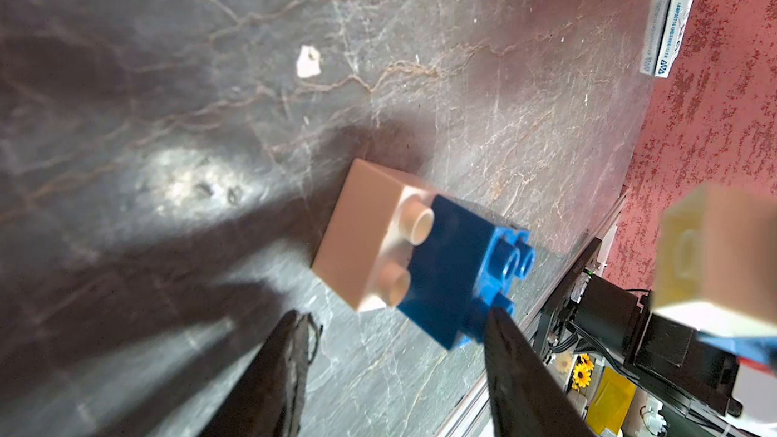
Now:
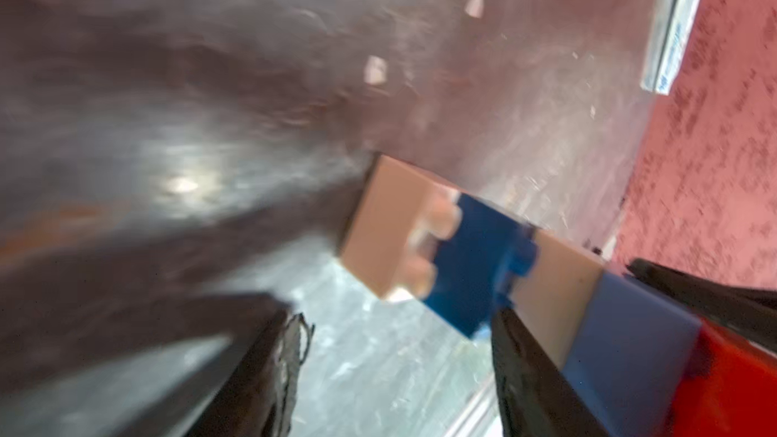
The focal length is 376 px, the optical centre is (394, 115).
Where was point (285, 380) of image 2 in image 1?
on the gripper
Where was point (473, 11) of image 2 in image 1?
out of view
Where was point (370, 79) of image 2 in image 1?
[302, 73]
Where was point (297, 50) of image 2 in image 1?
[192, 40]
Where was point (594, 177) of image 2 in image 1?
[591, 167]
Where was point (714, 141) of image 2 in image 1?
[717, 124]
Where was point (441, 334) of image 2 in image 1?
[420, 342]
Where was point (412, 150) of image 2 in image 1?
[366, 150]
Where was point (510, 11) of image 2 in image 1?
out of view
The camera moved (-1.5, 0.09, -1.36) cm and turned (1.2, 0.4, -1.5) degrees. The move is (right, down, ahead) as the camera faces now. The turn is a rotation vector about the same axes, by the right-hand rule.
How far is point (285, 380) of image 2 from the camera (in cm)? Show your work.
In image 1: it moves with the camera, so can't triangulate
Depth ≈ 8.4 cm
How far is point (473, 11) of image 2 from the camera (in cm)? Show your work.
In image 1: out of view, so can't triangulate
Depth ≈ 12.6 cm
